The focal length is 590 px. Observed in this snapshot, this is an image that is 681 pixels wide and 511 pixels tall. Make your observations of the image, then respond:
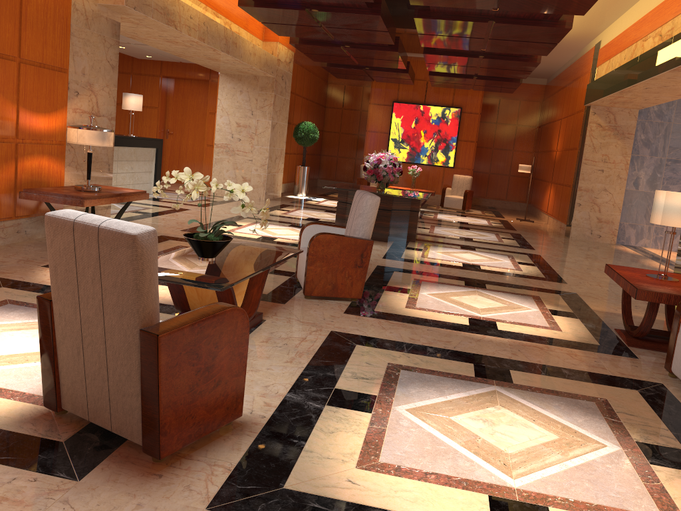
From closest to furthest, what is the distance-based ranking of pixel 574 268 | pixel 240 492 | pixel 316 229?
1. pixel 240 492
2. pixel 316 229
3. pixel 574 268

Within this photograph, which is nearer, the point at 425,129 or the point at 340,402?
the point at 340,402

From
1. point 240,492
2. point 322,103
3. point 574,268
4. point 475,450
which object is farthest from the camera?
point 322,103

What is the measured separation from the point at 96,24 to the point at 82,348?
5.79m

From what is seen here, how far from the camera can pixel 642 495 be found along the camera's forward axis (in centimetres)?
253

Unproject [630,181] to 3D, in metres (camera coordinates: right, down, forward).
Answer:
(5.93, -1.02, 12.04)

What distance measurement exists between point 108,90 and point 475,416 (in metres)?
6.33

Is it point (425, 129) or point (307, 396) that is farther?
point (425, 129)

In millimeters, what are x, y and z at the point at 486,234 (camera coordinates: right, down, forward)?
(2829, 51, 11421)

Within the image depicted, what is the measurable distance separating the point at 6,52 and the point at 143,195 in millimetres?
1983

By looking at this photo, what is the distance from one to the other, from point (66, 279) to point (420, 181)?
15.4m

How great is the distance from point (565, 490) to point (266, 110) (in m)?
11.6

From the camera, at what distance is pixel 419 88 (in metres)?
17.0

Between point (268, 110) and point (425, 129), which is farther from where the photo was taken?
point (425, 129)

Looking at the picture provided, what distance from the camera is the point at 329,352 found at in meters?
3.88

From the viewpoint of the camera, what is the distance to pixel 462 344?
171 inches

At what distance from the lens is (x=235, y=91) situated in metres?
13.2

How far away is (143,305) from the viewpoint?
2249 mm

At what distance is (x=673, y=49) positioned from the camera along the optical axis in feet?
24.0

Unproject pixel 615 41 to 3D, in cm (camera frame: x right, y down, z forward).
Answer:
(492, -340, 1054)

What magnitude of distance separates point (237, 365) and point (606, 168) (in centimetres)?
1116

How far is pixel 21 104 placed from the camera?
597 centimetres

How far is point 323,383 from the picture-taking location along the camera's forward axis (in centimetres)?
337
